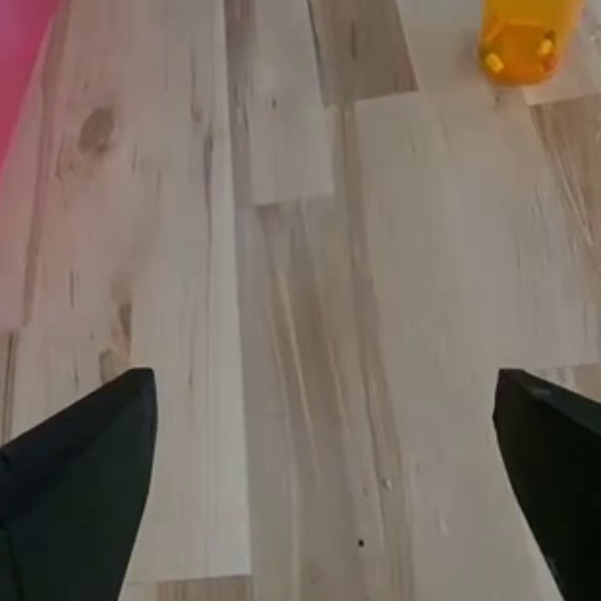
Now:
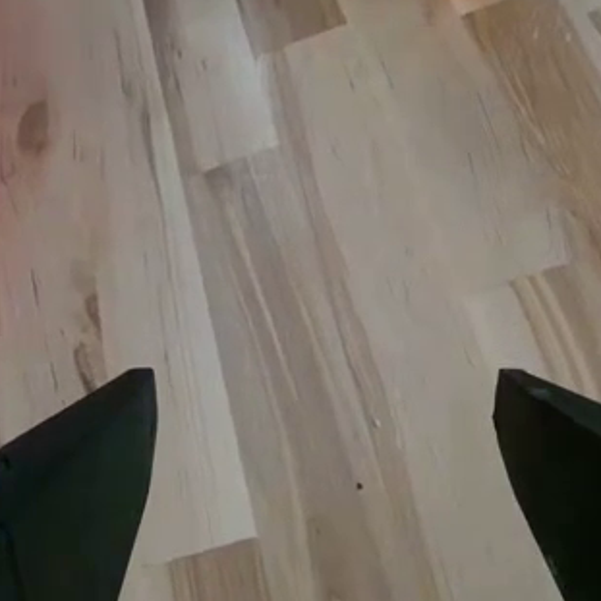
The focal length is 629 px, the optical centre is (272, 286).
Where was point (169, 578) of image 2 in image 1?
[157, 600]
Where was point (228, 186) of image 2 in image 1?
[279, 224]
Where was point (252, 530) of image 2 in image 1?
[247, 566]
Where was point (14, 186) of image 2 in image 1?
[68, 183]
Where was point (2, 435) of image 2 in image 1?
[14, 425]
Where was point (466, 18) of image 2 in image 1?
[534, 109]
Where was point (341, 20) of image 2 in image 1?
[413, 86]
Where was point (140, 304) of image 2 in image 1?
[173, 322]
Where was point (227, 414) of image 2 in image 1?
[241, 447]
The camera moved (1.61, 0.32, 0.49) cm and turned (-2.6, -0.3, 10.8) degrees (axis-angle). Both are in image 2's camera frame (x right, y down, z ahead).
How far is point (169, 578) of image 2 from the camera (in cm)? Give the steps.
Match in image 1: (157, 600)
Lens distortion: small
With the camera's turn undone = (157, 600) rotated by (2.6, 0.3, -10.8) degrees = (220, 580)
Shift in x = 220 - 169 = 51 px
Pixels from centre = 220 - 272 = -52 px
Depth = (focal length * move right - pixels from centre * move ahead) / shift = (629 * 1.61 - (-52) * 0.49) / 51 = (1012.69 - (-25.48)) / 51 = 1038.17 / 51 = 20.4 cm
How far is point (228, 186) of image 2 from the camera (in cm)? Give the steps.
Match in image 1: (279, 224)
Lens distortion: small
With the camera's turn undone = (279, 224) rotated by (2.6, 0.3, -10.8) degrees = (268, 195)
Shift in x = 268 - 228 = 40 px
Pixels from centre = 268 - 272 = -4 px
Depth = (focal length * move right - pixels from centre * move ahead) / shift = (629 * 1.61 - (-4) * 0.49) / 40 = (1012.69 - (-1.96)) / 40 = 1014.65 / 40 = 25.4 cm
